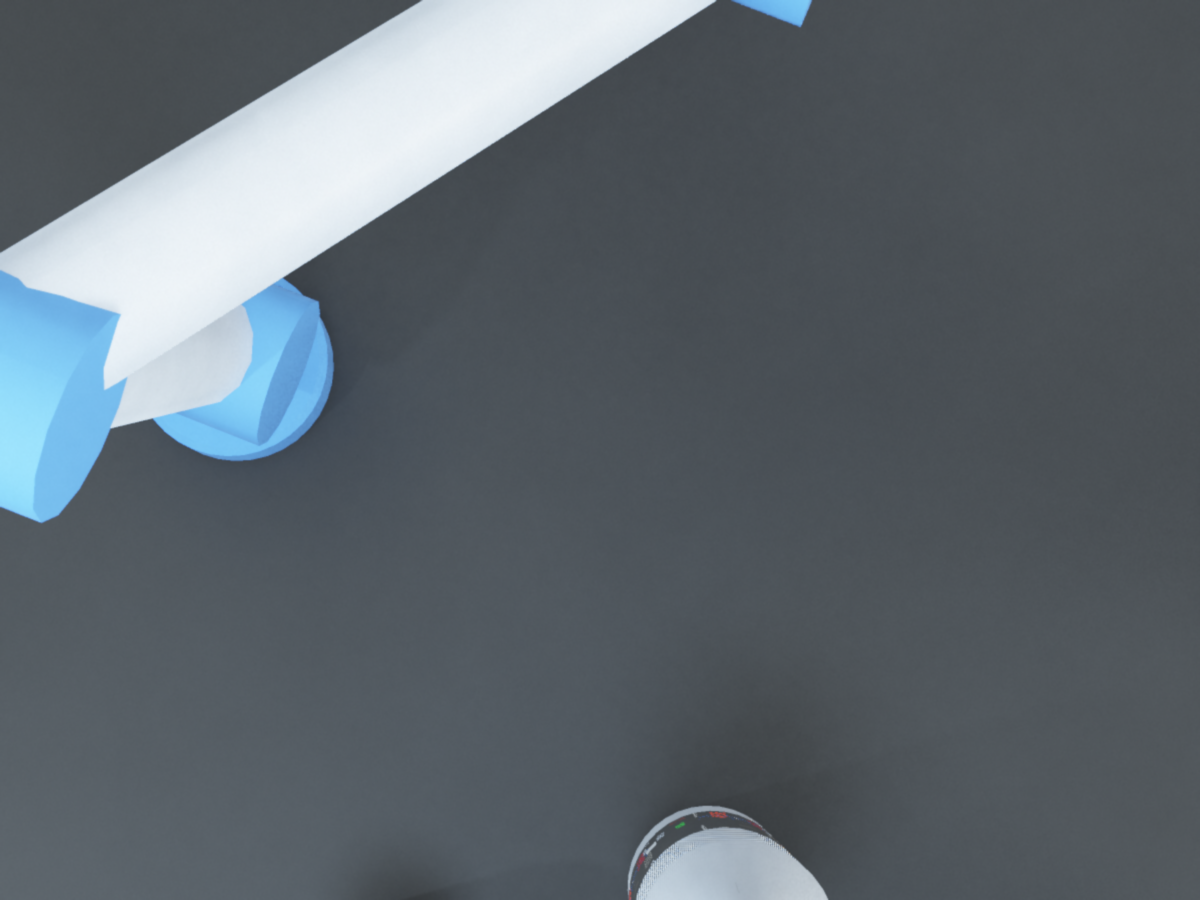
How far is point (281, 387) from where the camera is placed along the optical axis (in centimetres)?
110.0

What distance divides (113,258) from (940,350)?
0.57m

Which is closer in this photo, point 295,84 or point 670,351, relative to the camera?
point 295,84

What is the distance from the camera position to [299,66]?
121.6cm

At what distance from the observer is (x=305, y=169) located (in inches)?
30.93

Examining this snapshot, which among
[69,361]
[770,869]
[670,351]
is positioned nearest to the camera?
[69,361]

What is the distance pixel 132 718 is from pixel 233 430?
0.631 ft

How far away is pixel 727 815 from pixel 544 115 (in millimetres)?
403

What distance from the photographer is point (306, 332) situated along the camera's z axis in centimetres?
110.9

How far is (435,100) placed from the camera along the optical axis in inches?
31.81

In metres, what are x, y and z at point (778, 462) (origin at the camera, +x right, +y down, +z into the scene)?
(0.099, 0.007, 1.195)

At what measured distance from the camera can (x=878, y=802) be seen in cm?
117.7

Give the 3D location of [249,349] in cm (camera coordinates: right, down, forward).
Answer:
(-17.3, -4.9, 106.2)

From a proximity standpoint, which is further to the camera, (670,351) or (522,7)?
(670,351)

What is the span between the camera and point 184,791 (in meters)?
1.18

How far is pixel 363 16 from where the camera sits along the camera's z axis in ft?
4.00

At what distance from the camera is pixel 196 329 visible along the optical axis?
0.79 m

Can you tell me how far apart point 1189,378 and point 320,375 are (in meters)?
0.48

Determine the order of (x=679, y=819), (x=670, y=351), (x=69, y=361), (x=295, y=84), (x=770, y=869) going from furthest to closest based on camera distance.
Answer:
1. (x=670, y=351)
2. (x=679, y=819)
3. (x=770, y=869)
4. (x=295, y=84)
5. (x=69, y=361)

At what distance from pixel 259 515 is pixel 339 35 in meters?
0.28

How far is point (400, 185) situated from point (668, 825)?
44.3 centimetres

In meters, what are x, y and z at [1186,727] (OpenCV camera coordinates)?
(0.321, 0.152, 1.182)

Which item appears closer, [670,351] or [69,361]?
[69,361]
